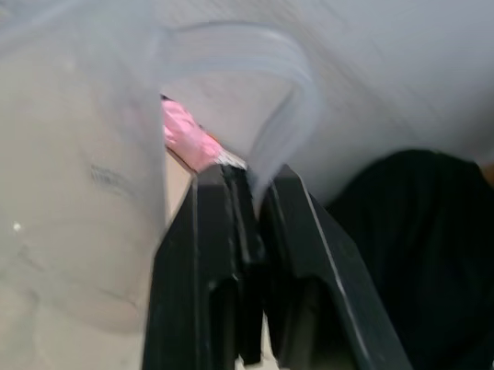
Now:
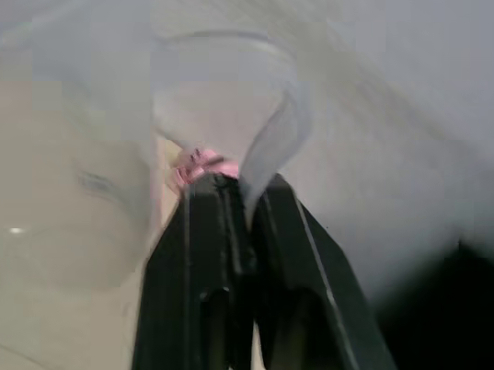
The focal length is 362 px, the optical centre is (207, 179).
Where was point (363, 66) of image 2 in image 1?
[305, 40]
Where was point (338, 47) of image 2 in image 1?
[284, 19]
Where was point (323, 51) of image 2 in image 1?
[270, 21]
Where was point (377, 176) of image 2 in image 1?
[311, 144]
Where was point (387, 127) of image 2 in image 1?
[323, 99]
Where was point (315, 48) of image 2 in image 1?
[263, 18]
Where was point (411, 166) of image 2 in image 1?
[341, 137]
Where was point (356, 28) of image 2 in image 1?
[301, 4]
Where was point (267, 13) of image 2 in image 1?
out of view
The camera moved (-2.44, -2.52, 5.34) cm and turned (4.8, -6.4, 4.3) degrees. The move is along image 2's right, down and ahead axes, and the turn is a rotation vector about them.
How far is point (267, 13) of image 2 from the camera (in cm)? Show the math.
Match in image 1: out of view, so can't triangulate
Depth ~ 53.1 cm
